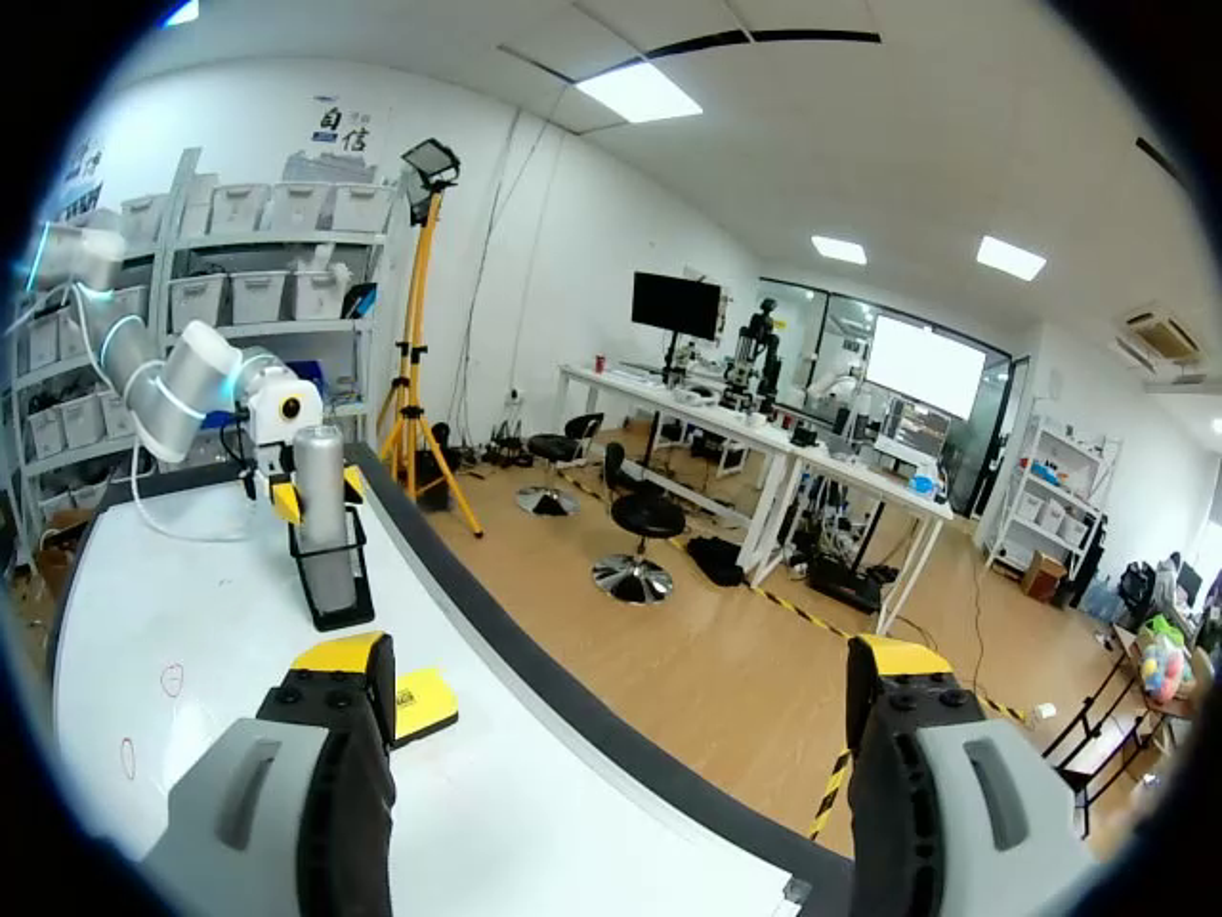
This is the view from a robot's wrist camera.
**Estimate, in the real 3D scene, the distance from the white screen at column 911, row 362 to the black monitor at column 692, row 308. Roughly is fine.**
52 inches

